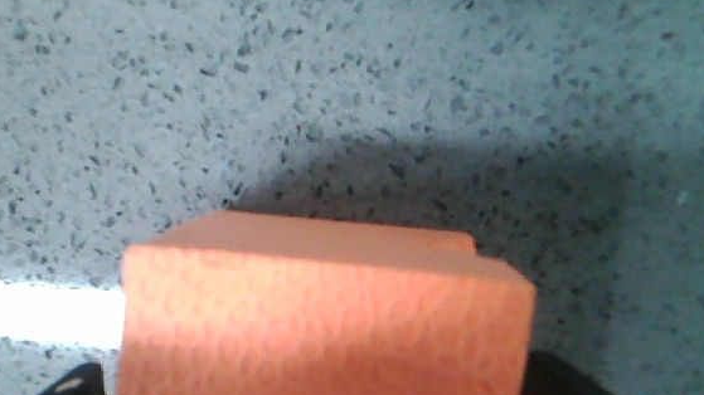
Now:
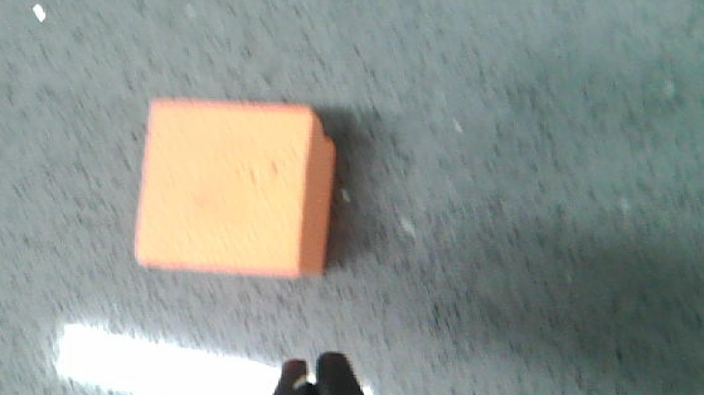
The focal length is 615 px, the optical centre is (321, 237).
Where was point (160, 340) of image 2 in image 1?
out of view
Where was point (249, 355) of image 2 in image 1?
out of view
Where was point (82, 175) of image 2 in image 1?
out of view
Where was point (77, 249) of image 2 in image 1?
out of view
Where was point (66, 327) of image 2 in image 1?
out of view
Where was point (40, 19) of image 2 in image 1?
out of view
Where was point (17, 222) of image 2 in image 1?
out of view
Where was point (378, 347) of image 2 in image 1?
out of view
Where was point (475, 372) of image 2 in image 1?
out of view
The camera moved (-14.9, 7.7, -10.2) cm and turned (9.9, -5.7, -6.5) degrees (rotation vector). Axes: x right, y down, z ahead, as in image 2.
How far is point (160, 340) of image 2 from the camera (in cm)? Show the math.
In image 1: out of view, so can't triangulate
Depth by eye ~ 26.8 cm
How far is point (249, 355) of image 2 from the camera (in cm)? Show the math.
In image 1: out of view, so can't triangulate
Depth by eye ~ 26.2 cm
